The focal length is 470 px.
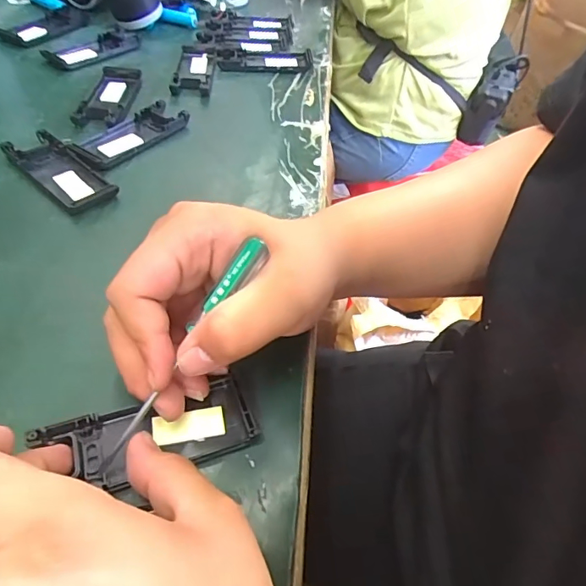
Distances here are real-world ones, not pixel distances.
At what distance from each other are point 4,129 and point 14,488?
0.38 meters

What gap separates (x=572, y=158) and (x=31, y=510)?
11.23 inches

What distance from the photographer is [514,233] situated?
279 mm

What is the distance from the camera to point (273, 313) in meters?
0.20

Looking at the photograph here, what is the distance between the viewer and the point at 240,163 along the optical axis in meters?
0.40

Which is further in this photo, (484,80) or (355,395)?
(484,80)

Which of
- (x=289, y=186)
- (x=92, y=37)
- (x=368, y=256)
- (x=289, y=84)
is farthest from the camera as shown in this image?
(x=92, y=37)

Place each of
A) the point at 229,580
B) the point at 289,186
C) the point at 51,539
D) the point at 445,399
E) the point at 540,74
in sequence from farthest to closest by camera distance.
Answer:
the point at 540,74
the point at 289,186
the point at 445,399
the point at 229,580
the point at 51,539

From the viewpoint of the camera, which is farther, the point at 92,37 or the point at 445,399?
the point at 92,37

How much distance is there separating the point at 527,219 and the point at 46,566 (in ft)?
0.91

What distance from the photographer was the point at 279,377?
0.25 m

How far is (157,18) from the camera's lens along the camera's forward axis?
57.1 centimetres

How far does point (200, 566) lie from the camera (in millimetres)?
149

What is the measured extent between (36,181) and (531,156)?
13.96 inches

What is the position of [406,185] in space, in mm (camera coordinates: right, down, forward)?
(78, -73, 323)

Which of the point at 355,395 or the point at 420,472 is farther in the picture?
the point at 355,395

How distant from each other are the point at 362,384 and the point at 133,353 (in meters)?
0.25

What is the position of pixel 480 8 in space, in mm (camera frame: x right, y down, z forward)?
(277, -419, 698)

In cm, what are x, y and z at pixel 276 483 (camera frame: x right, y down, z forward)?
(-0.8, 9.1, 22.5)

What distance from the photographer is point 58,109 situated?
17.21 inches

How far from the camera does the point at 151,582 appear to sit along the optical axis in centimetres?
13.2

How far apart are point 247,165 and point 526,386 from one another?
27.2 cm

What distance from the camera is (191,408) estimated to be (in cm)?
24.3
